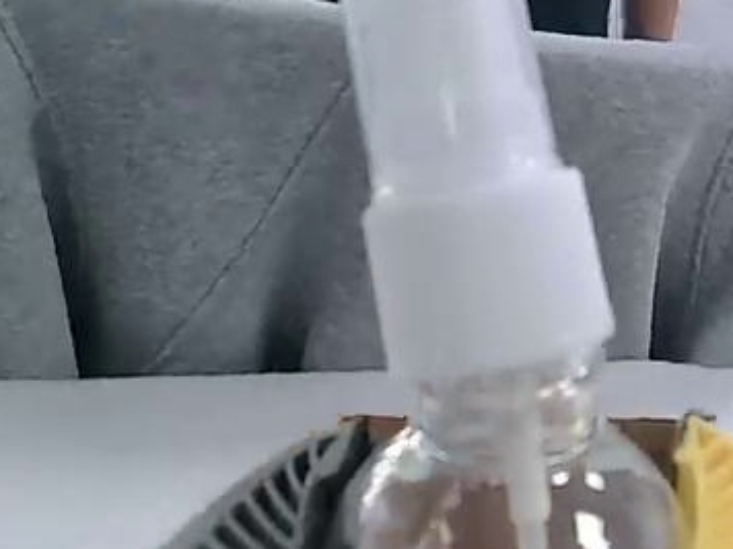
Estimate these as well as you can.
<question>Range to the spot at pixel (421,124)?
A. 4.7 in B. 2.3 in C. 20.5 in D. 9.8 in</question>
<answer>A.</answer>
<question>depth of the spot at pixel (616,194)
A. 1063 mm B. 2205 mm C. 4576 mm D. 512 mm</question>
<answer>D.</answer>
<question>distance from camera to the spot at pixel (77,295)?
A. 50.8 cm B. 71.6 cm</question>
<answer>A.</answer>
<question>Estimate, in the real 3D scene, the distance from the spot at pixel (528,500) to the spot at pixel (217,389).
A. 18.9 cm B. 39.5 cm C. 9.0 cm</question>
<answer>B.</answer>
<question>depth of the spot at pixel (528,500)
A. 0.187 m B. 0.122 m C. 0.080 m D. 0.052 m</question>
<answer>B.</answer>
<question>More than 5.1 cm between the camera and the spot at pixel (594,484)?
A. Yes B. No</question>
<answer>A.</answer>
